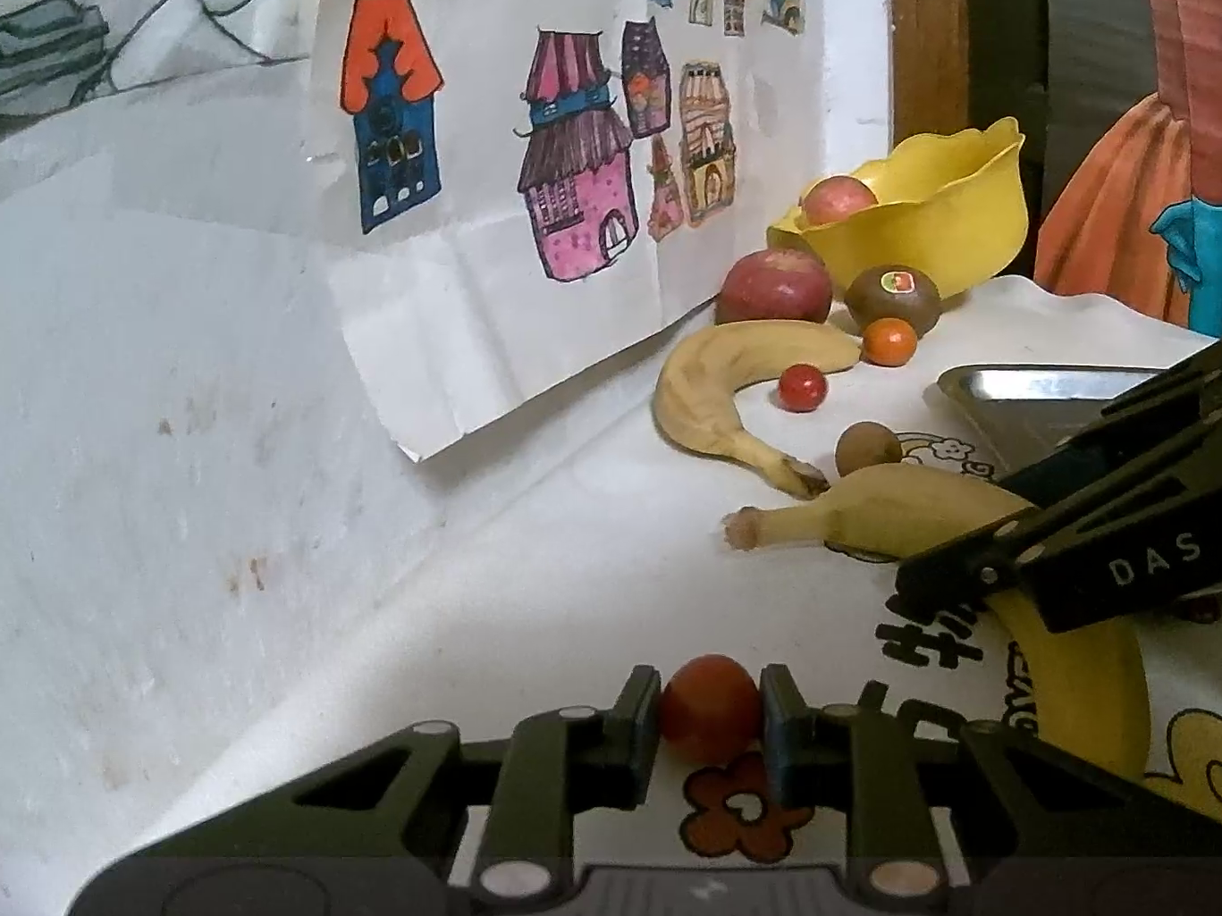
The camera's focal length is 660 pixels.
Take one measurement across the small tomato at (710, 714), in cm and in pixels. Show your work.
Real span ≈ 2.6 cm
Opposite edges: (710, 654), (710, 766)
Apparent span = 766 - 654 = 112 px
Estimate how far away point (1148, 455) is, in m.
0.135
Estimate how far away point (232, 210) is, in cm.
12.5
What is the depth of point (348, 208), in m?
0.159
